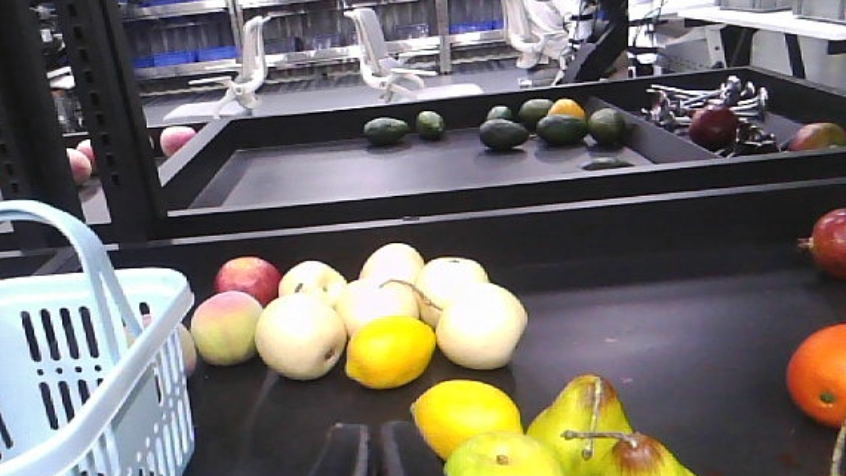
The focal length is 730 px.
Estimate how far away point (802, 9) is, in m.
2.36
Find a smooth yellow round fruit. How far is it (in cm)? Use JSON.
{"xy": [390, 352], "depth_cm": 65.2}
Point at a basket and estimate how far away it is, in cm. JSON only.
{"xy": [5, 374], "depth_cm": 60.9}
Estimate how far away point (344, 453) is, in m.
0.10
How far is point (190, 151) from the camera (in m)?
1.42
